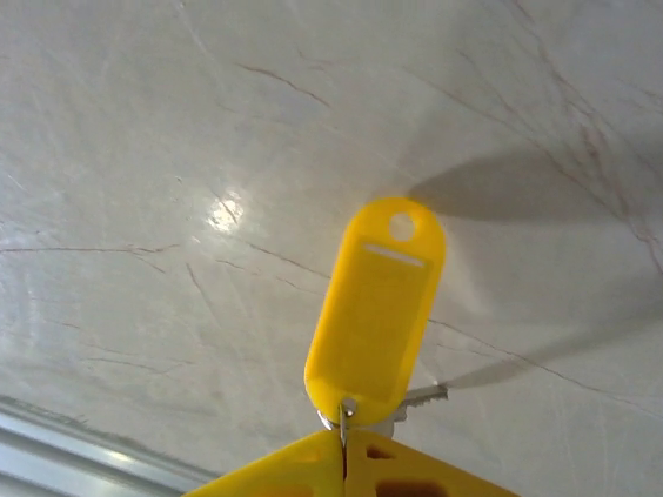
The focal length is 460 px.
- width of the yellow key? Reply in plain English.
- 22mm
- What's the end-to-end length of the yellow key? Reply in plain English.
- It's about 44mm long.
